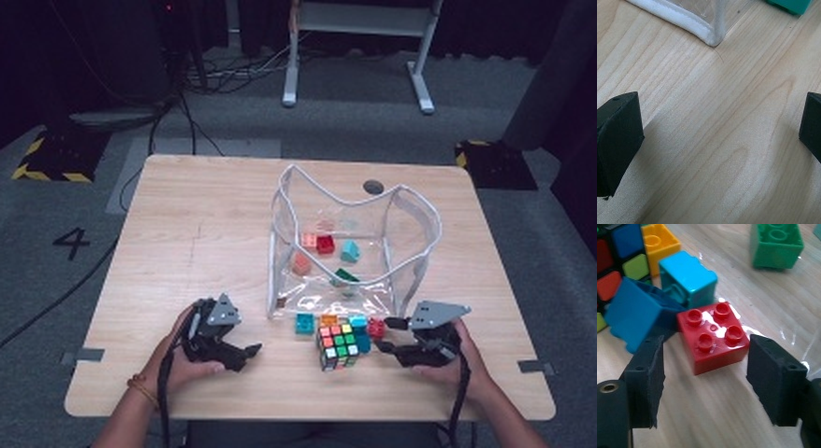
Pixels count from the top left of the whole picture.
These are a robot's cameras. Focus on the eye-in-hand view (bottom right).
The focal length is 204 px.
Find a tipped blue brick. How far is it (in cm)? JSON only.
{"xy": [636, 315], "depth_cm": 10.7}
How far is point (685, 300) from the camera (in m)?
0.12
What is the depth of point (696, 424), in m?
0.10
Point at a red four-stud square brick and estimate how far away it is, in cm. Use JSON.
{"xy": [714, 338], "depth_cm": 10.2}
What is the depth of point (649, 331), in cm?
10.5
